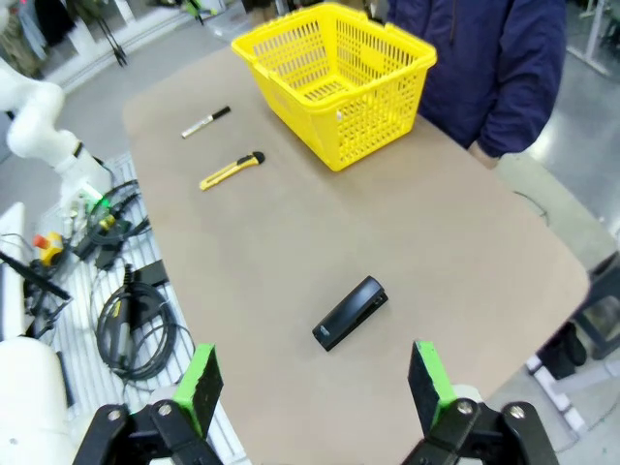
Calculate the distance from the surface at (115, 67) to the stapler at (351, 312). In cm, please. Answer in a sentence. It's about 422.0 centimetres.
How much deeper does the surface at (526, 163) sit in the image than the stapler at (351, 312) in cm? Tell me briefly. About 120.5 centimetres further away.
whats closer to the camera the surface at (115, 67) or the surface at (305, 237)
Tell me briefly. The surface at (305, 237), I think.
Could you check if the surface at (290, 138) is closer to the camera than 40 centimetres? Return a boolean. False
